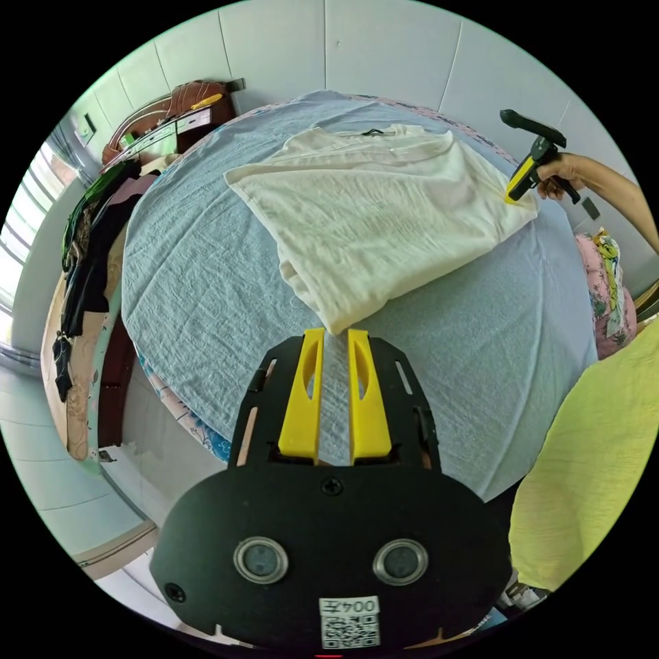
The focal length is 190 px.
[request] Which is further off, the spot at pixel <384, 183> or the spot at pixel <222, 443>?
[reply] The spot at pixel <384, 183>
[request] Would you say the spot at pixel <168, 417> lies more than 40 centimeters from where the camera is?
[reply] No
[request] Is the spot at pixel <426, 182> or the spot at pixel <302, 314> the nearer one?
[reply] The spot at pixel <302, 314>
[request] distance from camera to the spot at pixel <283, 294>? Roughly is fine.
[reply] 26 centimeters
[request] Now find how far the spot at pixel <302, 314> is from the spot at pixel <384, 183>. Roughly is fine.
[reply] 29 centimeters
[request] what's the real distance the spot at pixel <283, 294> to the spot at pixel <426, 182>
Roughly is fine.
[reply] 39 centimeters
